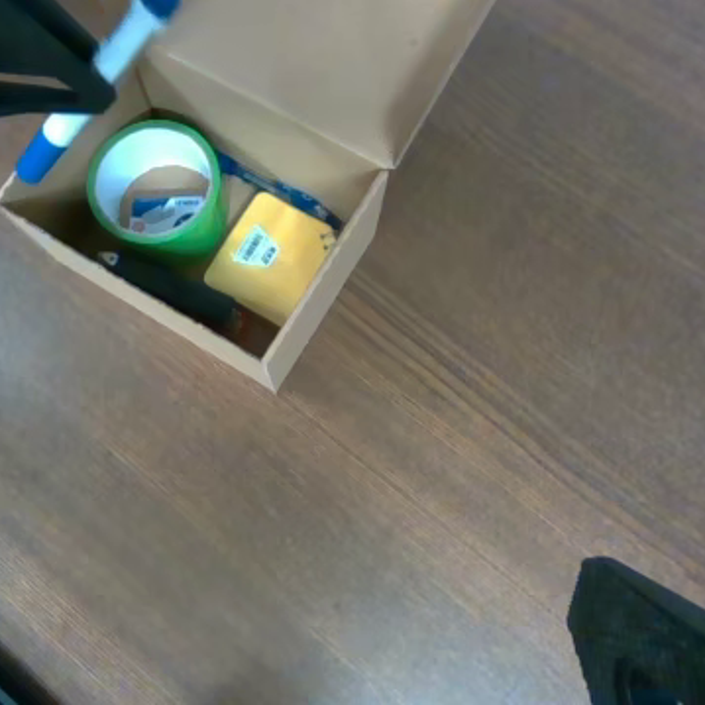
Does the green tape roll at pixel x=156, y=144 lie left or right of the jaws?
For the green tape roll at pixel x=156, y=144, it's left.
how far the blue-capped marker at pixel x=55, y=138 from gripper fingers
No need to be exact.
10 inches, roughly.
How much reach is still needed along the approach axis to get level with the green tape roll at pixel x=156, y=144? No need to be exact.
15 inches ahead.
